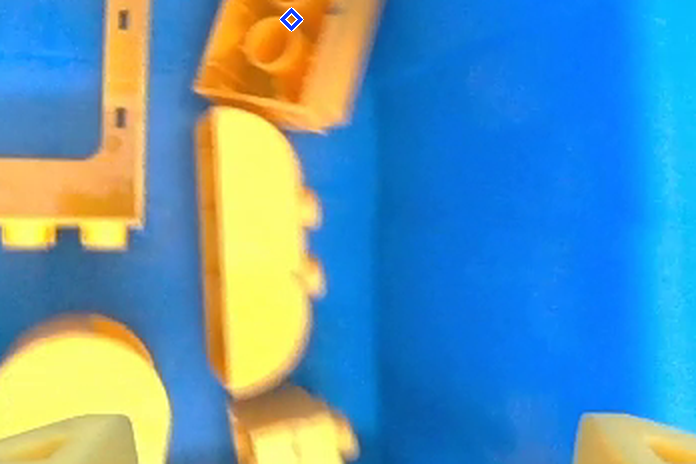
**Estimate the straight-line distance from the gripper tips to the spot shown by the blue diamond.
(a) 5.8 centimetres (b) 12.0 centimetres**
(b) 12.0 centimetres

